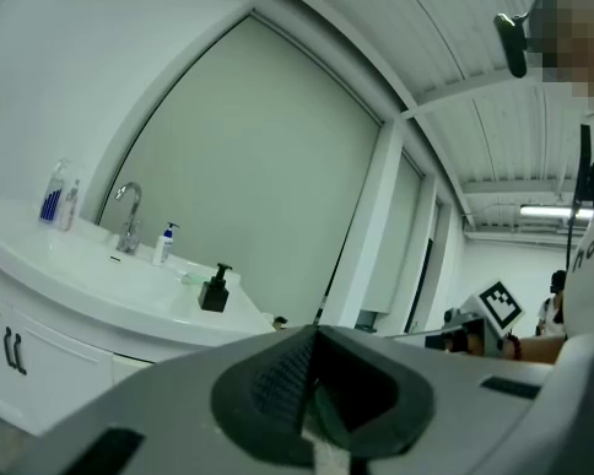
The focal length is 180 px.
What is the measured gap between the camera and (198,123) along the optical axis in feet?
2.846

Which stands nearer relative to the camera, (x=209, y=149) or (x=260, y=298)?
(x=209, y=149)

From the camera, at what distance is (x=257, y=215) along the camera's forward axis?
109.1 centimetres

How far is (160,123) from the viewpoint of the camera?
0.771 metres

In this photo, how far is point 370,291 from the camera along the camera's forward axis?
65.74 inches

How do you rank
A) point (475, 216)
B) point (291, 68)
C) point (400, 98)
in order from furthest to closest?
1. point (475, 216)
2. point (400, 98)
3. point (291, 68)

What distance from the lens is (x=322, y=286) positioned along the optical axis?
1.387m

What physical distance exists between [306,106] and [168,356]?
150.4cm

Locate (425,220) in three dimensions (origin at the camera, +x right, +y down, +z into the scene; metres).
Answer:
(1.521, -0.207, 1.905)

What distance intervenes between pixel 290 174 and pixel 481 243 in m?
3.963

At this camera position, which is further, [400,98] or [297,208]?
[400,98]

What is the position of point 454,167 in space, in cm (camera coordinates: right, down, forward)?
(213.4, -97.5, 193.2)

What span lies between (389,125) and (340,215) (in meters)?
1.063

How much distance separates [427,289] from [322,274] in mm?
1952

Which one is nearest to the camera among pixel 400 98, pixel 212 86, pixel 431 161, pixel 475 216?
pixel 212 86

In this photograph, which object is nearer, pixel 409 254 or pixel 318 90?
pixel 318 90

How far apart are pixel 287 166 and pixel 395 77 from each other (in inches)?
49.30

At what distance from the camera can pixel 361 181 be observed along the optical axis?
150.0 cm

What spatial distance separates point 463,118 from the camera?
1.273 meters

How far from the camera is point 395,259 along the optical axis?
1853mm

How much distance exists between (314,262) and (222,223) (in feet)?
2.218

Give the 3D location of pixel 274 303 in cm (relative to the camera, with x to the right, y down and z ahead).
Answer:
(-15.4, 43.7, 119.4)

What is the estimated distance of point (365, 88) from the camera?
4.280ft
